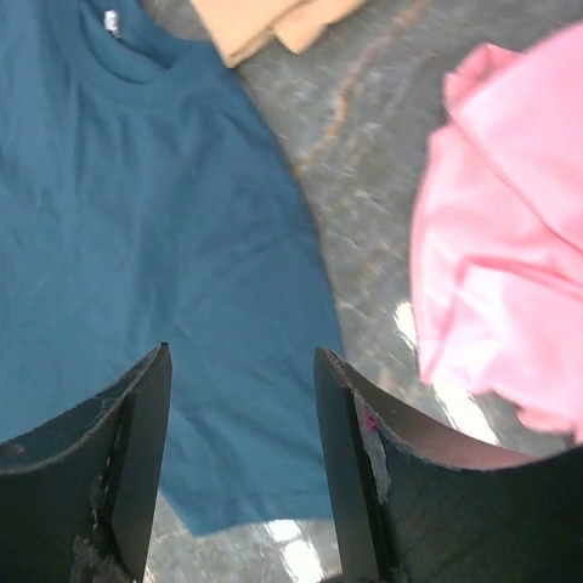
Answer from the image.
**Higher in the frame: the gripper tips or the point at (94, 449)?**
In the frame, the gripper tips appear higher than the point at (94, 449).

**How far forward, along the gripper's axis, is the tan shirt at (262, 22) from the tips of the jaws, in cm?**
27.7 centimetres.

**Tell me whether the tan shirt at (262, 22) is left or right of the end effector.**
Easy: right.

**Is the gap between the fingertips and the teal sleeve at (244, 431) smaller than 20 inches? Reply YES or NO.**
YES.

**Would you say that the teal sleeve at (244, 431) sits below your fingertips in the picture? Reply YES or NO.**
YES.

